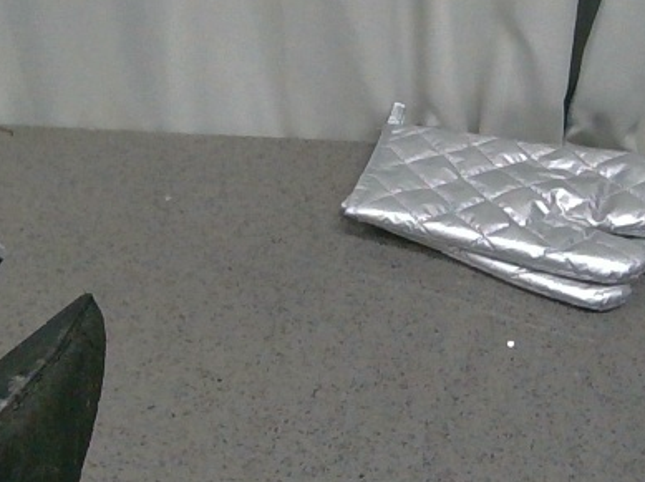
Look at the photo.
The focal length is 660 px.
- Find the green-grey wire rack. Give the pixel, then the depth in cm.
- not found
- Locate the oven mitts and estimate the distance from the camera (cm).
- <529, 219>, 49.7 centimeters
